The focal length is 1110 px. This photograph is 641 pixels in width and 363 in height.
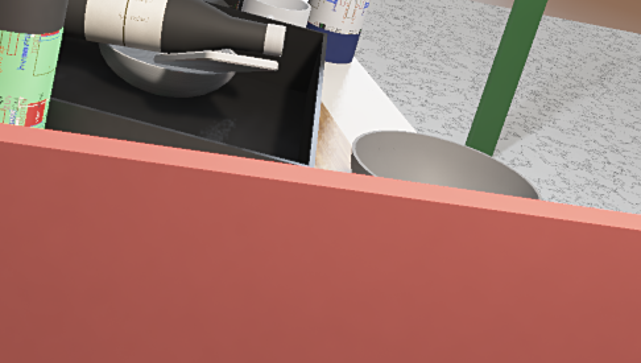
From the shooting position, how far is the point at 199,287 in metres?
0.533

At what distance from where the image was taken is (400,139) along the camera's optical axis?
1028mm

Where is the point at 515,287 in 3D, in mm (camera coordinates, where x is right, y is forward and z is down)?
(100, 582, 54)

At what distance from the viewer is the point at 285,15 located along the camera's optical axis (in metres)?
1.260

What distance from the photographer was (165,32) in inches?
41.41

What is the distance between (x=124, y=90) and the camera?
1.107 meters

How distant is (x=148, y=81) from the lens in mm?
1078

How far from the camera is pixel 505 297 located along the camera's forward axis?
0.584 meters

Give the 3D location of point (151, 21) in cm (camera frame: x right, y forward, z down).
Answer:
(-16.2, 104.9, -15.3)

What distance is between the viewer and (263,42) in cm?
106.8

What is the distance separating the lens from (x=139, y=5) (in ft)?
3.443

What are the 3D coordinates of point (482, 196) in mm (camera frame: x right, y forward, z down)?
(82, 570, 7)
